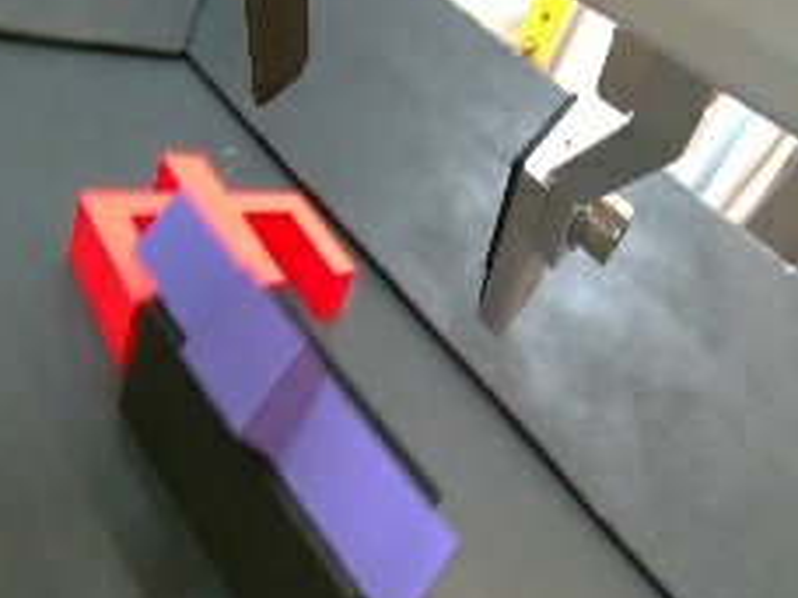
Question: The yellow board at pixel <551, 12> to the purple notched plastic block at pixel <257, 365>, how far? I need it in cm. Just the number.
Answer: 45.4

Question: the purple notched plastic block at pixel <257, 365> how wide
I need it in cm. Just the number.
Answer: 3.8

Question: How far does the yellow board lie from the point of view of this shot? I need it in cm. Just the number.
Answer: 51.0

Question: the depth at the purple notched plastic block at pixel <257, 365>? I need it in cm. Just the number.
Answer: 17.3

